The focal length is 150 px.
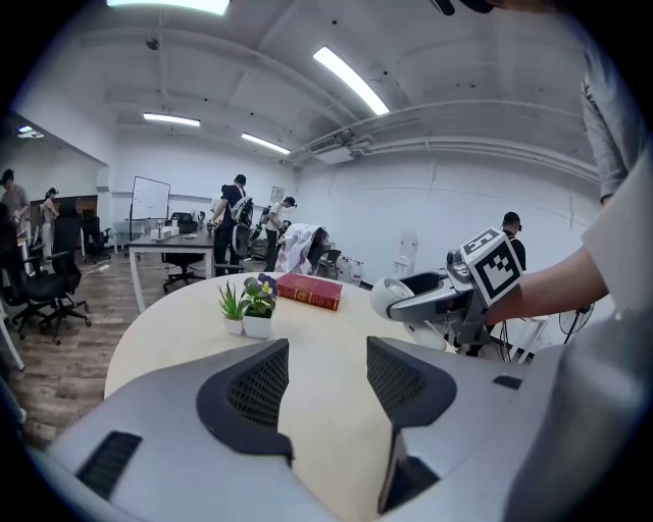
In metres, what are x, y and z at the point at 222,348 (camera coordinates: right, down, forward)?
(-0.236, 0.197, 0.287)

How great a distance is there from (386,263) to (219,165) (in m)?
5.230

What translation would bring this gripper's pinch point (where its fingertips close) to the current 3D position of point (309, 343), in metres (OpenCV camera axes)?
(-0.052, 0.159, 0.266)

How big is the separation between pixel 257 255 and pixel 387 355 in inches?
174.85

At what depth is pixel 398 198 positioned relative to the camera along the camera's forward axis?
2.762 metres

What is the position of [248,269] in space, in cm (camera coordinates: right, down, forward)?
(-173.7, 16.3, 322.4)

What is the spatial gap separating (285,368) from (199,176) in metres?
5.415

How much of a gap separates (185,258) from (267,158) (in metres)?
4.367

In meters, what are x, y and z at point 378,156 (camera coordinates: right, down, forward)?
(1.203, -2.472, 3.074)

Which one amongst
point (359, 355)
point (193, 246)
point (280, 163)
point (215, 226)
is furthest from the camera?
point (280, 163)

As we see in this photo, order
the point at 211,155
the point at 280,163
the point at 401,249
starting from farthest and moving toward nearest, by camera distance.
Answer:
the point at 280,163 > the point at 211,155 > the point at 401,249

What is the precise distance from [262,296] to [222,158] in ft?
17.716

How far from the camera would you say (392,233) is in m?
2.836

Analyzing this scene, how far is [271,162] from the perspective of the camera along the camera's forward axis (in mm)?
4515

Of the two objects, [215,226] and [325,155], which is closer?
[215,226]

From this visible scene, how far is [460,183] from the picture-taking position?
6.404 ft

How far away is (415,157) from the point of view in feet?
8.126

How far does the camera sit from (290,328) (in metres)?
0.419

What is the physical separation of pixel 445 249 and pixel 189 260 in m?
3.873

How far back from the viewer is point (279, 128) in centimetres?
321.2

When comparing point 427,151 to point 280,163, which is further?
point 280,163

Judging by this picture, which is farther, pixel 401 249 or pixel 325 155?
pixel 325 155

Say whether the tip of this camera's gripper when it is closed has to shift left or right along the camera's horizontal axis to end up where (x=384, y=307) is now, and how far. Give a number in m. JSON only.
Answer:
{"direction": "right", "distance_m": 0.077}

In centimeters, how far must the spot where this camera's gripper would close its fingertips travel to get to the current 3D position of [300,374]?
25.0

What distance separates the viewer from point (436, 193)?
225.9 centimetres

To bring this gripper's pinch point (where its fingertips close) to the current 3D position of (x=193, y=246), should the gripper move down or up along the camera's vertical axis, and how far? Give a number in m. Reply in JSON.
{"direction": "up", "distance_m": 0.201}

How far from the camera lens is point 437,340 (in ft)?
0.596
